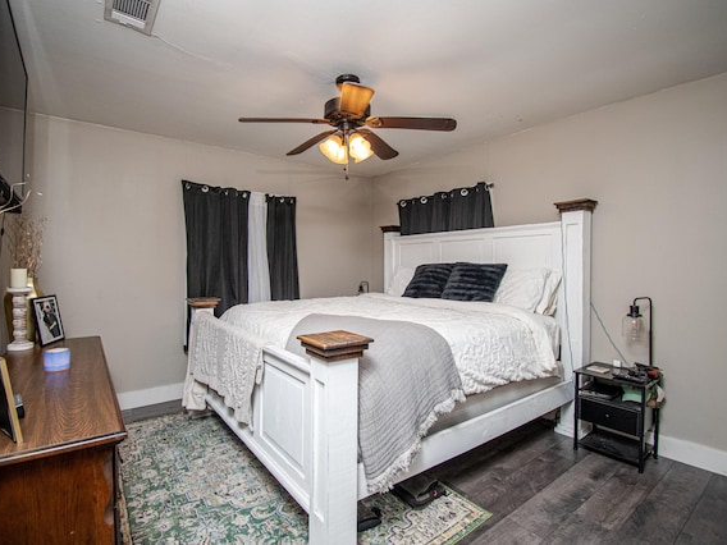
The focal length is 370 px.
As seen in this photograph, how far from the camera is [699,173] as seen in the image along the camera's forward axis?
8.13ft

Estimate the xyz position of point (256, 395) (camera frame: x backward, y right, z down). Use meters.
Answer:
(-2.09, -0.61, 0.70)

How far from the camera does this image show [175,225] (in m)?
3.47

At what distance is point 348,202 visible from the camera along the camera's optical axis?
4773mm

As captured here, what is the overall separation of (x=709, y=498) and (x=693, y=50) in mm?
2471

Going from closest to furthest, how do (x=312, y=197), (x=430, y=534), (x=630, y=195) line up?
1. (x=430, y=534)
2. (x=630, y=195)
3. (x=312, y=197)

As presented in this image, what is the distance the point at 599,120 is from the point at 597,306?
1418 millimetres

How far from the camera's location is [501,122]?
10.4ft

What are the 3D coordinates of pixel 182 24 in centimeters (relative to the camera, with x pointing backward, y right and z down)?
(-181, -90, -123)

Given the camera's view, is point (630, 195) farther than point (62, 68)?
Yes

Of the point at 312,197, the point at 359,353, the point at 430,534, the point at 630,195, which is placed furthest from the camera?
the point at 312,197

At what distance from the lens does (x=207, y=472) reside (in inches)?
86.9

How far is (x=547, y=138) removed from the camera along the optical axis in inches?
127

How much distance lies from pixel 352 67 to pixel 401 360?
67.5 inches

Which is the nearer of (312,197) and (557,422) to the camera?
(557,422)

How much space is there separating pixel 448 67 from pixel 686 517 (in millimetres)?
2726

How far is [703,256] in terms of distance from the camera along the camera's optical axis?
2.46m

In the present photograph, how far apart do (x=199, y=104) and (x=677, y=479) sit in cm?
399

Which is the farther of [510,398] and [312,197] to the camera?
[312,197]

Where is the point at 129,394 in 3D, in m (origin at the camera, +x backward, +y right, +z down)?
(-3.24, -2.09, 1.09)

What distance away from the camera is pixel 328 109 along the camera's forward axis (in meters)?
2.11

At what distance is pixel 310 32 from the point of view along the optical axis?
187 centimetres

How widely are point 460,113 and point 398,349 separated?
83.4 inches
